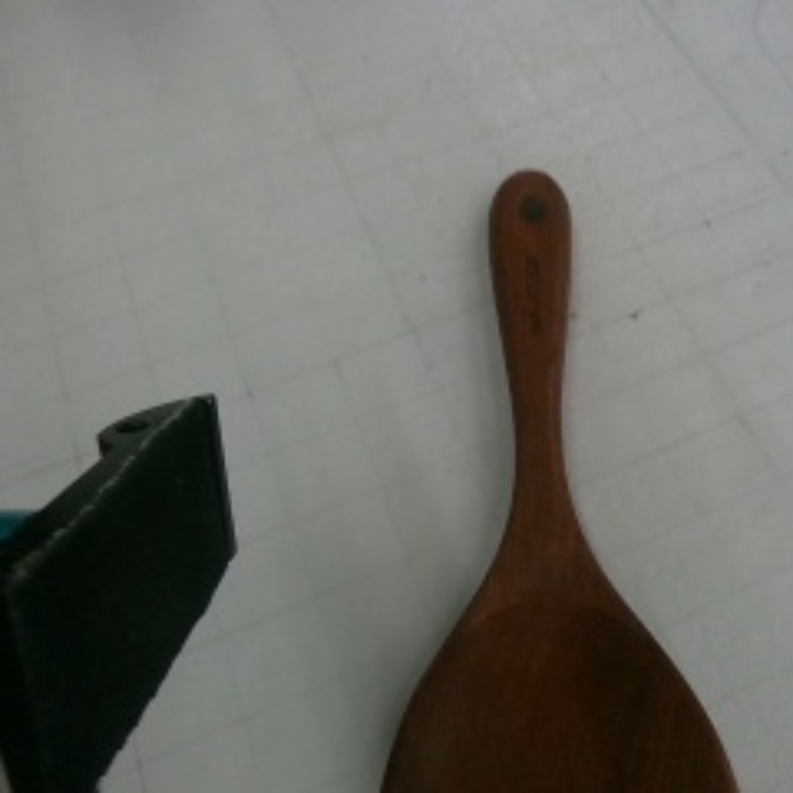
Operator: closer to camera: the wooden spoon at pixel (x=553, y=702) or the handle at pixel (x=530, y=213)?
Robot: The wooden spoon.
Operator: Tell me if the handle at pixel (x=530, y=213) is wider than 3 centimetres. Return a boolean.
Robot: False
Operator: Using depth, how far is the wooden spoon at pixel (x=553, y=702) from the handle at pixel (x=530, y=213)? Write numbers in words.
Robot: Thirteen centimetres.
